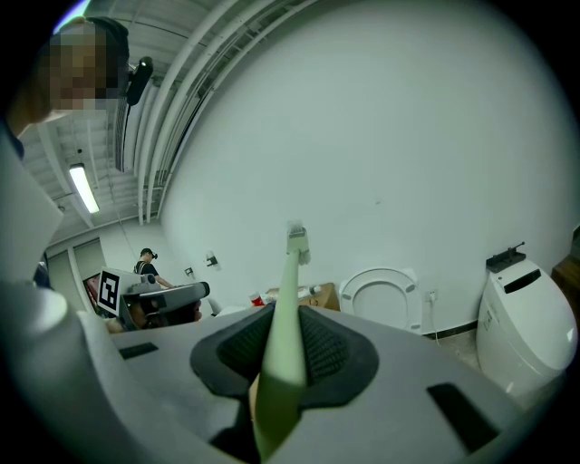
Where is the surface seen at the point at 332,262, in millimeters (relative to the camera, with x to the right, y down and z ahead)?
(256, 151, 800)

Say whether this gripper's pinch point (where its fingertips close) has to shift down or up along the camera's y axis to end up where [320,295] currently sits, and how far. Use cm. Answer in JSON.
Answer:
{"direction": "down", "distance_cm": 29.3}

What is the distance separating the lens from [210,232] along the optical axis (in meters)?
1.380

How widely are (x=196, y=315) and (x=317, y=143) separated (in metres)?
0.865

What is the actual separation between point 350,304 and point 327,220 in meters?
0.450

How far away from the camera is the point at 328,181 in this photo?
2.269ft

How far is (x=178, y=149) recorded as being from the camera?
4.019 feet

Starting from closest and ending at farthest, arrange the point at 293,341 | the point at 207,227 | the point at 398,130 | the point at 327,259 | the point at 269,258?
the point at 293,341, the point at 398,130, the point at 327,259, the point at 269,258, the point at 207,227

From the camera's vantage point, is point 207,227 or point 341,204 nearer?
point 341,204

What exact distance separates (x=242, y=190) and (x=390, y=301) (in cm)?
114.7

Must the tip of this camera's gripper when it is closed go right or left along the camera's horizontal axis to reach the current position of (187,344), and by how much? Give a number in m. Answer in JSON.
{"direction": "left", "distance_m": 0.042}

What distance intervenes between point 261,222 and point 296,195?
0.347 meters

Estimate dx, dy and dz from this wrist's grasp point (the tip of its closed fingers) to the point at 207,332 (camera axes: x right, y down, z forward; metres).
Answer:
(-0.039, 0.000, -0.046)

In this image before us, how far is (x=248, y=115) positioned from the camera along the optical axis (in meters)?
0.801

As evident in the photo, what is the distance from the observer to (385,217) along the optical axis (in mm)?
597

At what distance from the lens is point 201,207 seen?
136.0 cm

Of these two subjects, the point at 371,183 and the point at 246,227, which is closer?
the point at 371,183

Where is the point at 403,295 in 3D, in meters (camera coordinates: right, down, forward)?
(0.458, 0.235, 0.432)

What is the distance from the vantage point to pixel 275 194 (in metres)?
0.872

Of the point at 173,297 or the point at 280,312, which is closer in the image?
the point at 280,312

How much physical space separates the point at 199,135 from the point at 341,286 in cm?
187.3

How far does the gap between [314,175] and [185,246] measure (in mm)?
2208

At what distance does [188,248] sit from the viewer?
71.68 inches

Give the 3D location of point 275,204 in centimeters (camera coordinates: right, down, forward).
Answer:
(-9.2, -22.0, 89.2)

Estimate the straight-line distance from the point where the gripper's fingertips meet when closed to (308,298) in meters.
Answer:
0.756

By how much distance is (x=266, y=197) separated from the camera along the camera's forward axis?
2.992ft

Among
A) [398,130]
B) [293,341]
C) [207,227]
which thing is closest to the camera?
[293,341]
